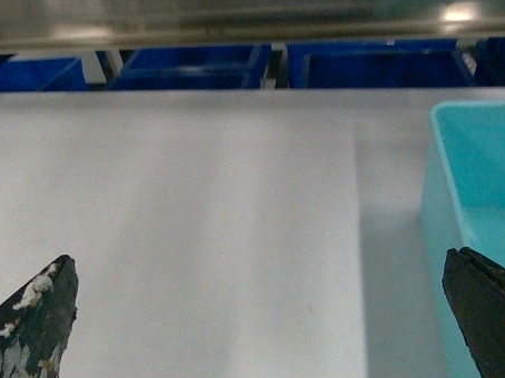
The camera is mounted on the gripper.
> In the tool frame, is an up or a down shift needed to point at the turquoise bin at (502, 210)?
Down.
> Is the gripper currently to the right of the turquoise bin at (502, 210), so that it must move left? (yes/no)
No.
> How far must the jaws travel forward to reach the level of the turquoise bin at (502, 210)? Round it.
20 centimetres.
